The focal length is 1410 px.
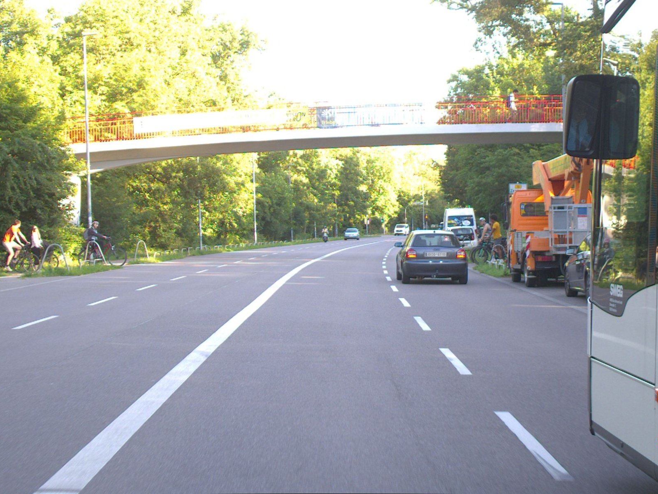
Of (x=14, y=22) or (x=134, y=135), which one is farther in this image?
(x=14, y=22)

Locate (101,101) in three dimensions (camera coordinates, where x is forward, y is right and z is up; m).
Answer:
(71.47, -11.54, 7.34)

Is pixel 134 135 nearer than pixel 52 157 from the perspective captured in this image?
No

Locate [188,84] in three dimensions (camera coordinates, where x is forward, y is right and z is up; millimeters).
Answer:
(78081, -7808, 8971)

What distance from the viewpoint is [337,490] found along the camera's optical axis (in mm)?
8061

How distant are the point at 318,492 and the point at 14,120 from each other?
51.6m

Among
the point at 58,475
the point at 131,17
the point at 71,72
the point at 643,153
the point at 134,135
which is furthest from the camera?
the point at 131,17

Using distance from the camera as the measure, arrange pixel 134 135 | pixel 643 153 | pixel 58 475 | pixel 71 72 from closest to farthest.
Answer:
pixel 643 153 → pixel 58 475 → pixel 134 135 → pixel 71 72

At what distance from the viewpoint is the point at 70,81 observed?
233ft

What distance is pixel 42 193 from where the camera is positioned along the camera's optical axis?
187ft

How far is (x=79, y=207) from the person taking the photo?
58.3m

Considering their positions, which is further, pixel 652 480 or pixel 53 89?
pixel 53 89

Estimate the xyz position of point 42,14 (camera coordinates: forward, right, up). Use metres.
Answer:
(78.82, -16.04, 12.95)

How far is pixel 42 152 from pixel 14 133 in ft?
4.58

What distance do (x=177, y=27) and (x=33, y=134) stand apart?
920 inches

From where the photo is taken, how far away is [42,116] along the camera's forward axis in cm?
5823

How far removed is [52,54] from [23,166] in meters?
20.8

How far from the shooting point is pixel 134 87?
73.9 metres

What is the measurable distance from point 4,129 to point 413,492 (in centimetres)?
5152

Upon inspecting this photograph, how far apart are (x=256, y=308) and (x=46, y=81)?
4736 centimetres

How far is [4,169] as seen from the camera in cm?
4930

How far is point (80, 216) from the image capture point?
60.5 meters

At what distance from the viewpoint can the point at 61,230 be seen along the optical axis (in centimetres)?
5769
